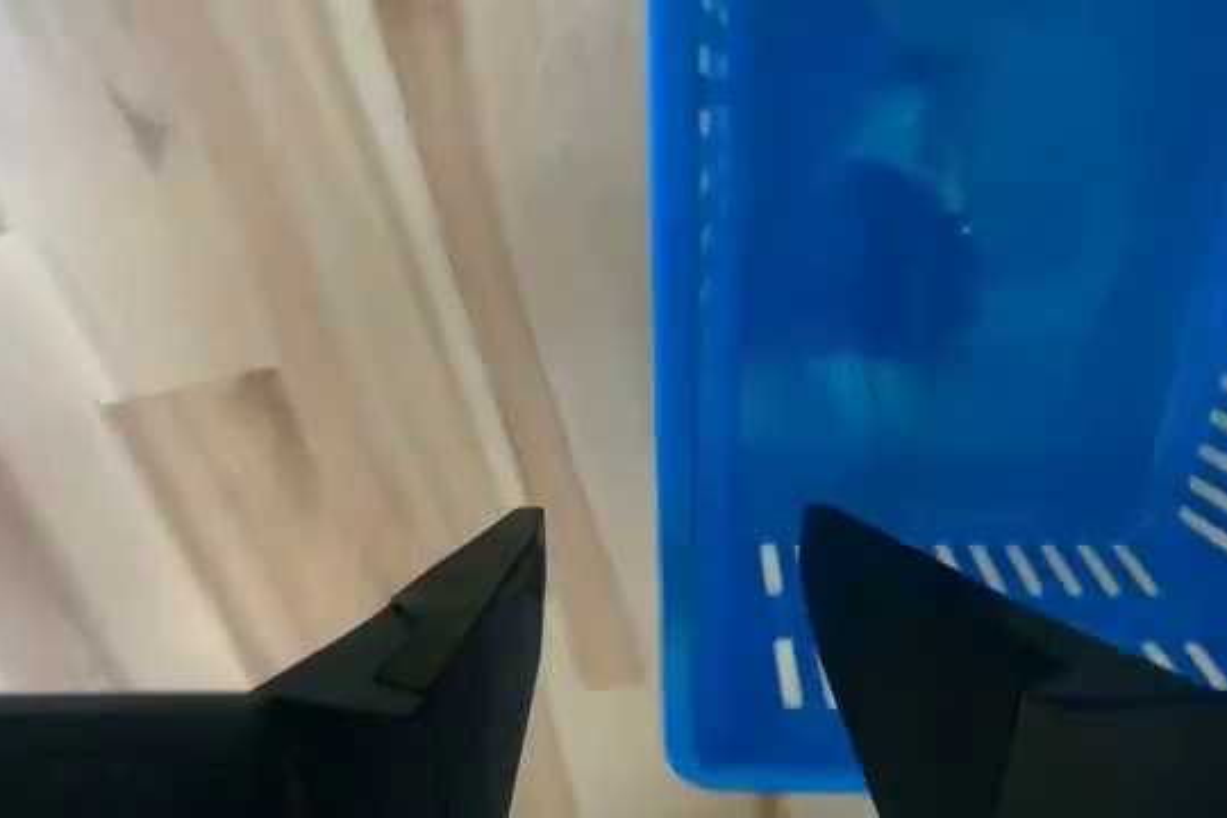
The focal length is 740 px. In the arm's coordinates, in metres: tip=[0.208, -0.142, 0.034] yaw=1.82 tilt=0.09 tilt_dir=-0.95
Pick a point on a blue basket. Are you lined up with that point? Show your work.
Blue basket: at (996, 205)
Spot straight below the gripper: (682, 543)
Gap right in the image ~ 0.055 m
Gap up in the image ~ 0.044 m
Image right, in the arm's axes = (cos(yaw), sin(yaw)) = (cos(1.82), sin(1.82)) = (-0.247, 0.969)
Image up, in the arm's axes = (-sin(yaw), cos(yaw)) = (-0.969, -0.247)
Move = gap right * image right + gap up * image up = 0.055 * (-0.247, 0.969) + 0.044 * (-0.969, -0.247) = (-0.056, 0.042) m
New position = tip + move = (0.208, -0.142) + (-0.056, 0.042) = (0.152, -0.100) m
Length of the move = sqrt((-0.056)**2 + 0.042**2) = 0.070 m
Lined up (within 0.02 m)? 0.070 >= 0.02, so no
